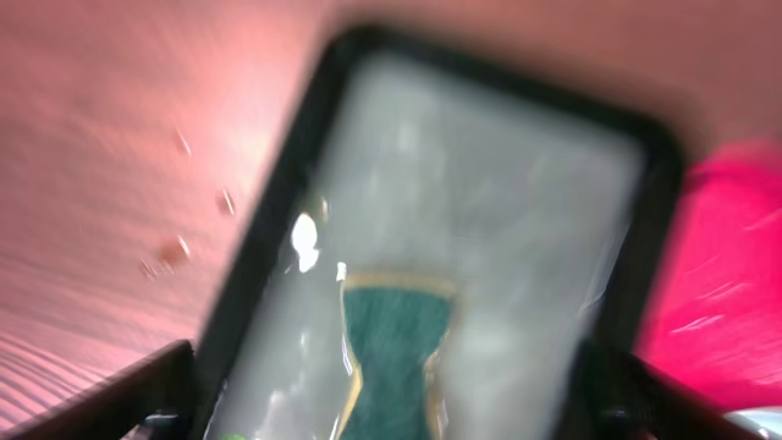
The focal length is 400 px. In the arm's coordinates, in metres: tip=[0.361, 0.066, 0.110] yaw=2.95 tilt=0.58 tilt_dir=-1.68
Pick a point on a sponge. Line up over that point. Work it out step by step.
Sponge: at (394, 348)
Going straight down, the gripper lands at: (401, 310)
Offset right in the image ≈ -0.004 m
Offset up in the image ≈ -0.020 m
Image right, in the arm's axes = (cos(yaw), sin(yaw)) = (cos(2.95), sin(2.95)) = (-0.982, 0.190)
Image up, in the arm's axes = (-sin(yaw), cos(yaw)) = (-0.190, -0.982)
Move = offset right × image right + offset up × image up = -0.004 × (-0.982, 0.190) + (-0.020) × (-0.190, -0.982) = (0.008, 0.019) m
New position = tip + move = (0.361, 0.066) + (0.008, 0.019) = (0.369, 0.085) m
Distance to move = √(0.008² + 0.019²) = 0.021 m
Lined up to begin with (within 0.02 m)? 0.021 ≥ 0.02, so no
